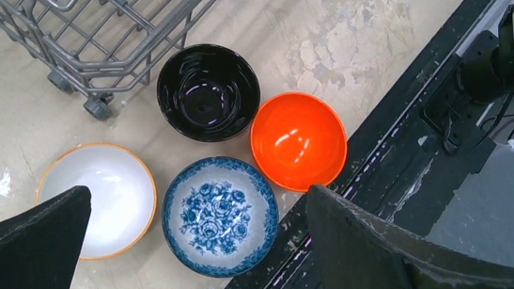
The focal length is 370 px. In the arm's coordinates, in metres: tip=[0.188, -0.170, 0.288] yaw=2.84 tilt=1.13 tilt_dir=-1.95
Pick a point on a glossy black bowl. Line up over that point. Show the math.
Glossy black bowl: at (208, 87)
Where the gripper would land: (170, 223)
Gap right in the image: about 0.040 m
Gap up in the image: about 0.160 m
Image right, in the arm's axes = (cos(yaw), sin(yaw)) = (cos(2.84), sin(2.84)) = (-0.955, 0.297)
Image up, in the arm's axes = (-sin(yaw), cos(yaw)) = (-0.297, -0.955)
Move = gap right * image right + gap up * image up = 0.040 * (-0.955, 0.297) + 0.160 * (-0.297, -0.955) = (-0.086, -0.141) m
New position = tip + move = (0.188, -0.170) + (-0.086, -0.141) = (0.102, -0.311) m
Length of the move = sqrt((-0.086)^2 + (-0.141)^2) = 0.165 m
Lined up before the move (within 0.02 m)? 0.165 >= 0.02, so no
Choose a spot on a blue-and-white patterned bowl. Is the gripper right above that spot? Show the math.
Blue-and-white patterned bowl: at (220, 209)
Where the gripper would land: (170, 223)
Gap right in the image: about 0.056 m
Gap up in the image: about 0.018 m
Image right, in the arm's axes = (cos(yaw), sin(yaw)) = (cos(2.84), sin(2.84)) = (-0.955, 0.297)
Image up, in the arm's axes = (-sin(yaw), cos(yaw)) = (-0.297, -0.955)
Move = gap right * image right + gap up * image up = 0.056 * (-0.955, 0.297) + 0.018 * (-0.297, -0.955) = (-0.059, -0.001) m
New position = tip + move = (0.188, -0.170) + (-0.059, -0.001) = (0.129, -0.171) m
Length of the move = sqrt((-0.059)^2 + (-0.001)^2) = 0.059 m
Lined up (within 0.02 m)? 0.059 >= 0.02, so no
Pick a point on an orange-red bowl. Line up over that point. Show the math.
Orange-red bowl: at (298, 134)
Where the gripper would land: (170, 223)
Gap right in the image: about 0.148 m
Gap up in the image: about 0.105 m
Image right, in the arm's axes = (cos(yaw), sin(yaw)) = (cos(2.84), sin(2.84)) = (-0.955, 0.297)
Image up, in the arm's axes = (-sin(yaw), cos(yaw)) = (-0.297, -0.955)
Move = gap right * image right + gap up * image up = 0.148 * (-0.955, 0.297) + 0.105 * (-0.297, -0.955) = (-0.173, -0.056) m
New position = tip + move = (0.188, -0.170) + (-0.173, -0.056) = (0.015, -0.226) m
Length of the move = sqrt((-0.173)^2 + (-0.056)^2) = 0.182 m
Lined up before the move (within 0.02 m)? 0.182 >= 0.02, so no
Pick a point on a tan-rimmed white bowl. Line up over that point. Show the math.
Tan-rimmed white bowl: at (117, 178)
Where the gripper would land: (170, 223)
Gap right in the image: about -0.057 m
Gap up in the image: about 0.048 m
Image right, in the arm's axes = (cos(yaw), sin(yaw)) = (cos(2.84), sin(2.84)) = (-0.955, 0.297)
Image up, in the arm's axes = (-sin(yaw), cos(yaw)) = (-0.297, -0.955)
Move = gap right * image right + gap up * image up = -0.057 * (-0.955, 0.297) + 0.048 * (-0.297, -0.955) = (0.040, -0.063) m
New position = tip + move = (0.188, -0.170) + (0.040, -0.063) = (0.228, -0.233) m
Length of the move = sqrt(0.040^2 + (-0.063)^2) = 0.075 m
Lined up before the move (within 0.02 m)? 0.075 >= 0.02, so no
